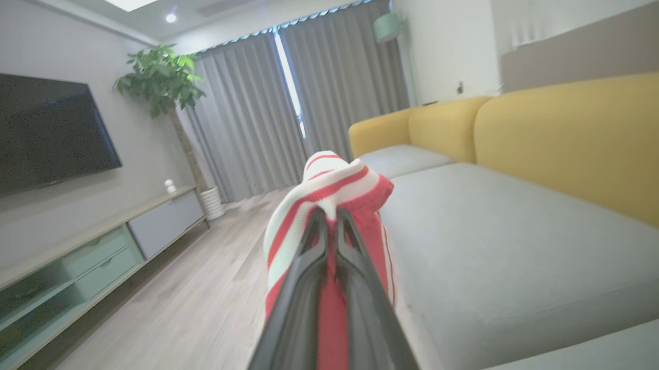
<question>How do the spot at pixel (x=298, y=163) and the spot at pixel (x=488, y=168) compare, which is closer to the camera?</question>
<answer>The spot at pixel (x=488, y=168).</answer>
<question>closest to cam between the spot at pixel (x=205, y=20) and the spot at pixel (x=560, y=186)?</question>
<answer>The spot at pixel (x=560, y=186).</answer>
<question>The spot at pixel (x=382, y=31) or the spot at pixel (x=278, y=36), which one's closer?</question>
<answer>The spot at pixel (x=382, y=31).</answer>
